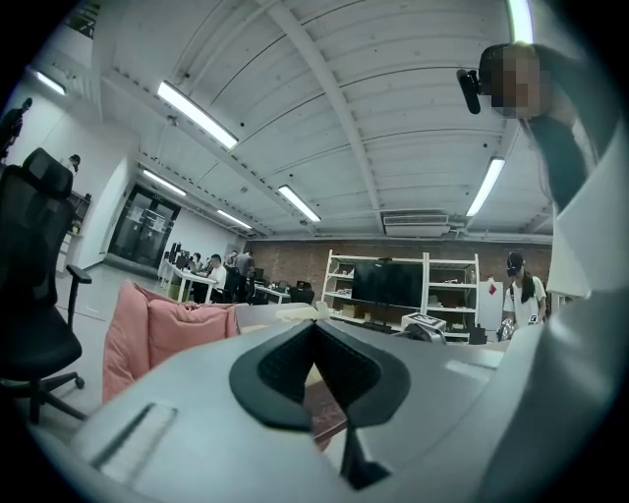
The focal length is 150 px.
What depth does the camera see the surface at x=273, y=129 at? 5.9 feet
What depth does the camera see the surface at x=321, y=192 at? 10.2 feet
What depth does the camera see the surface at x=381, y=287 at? 8.9 feet
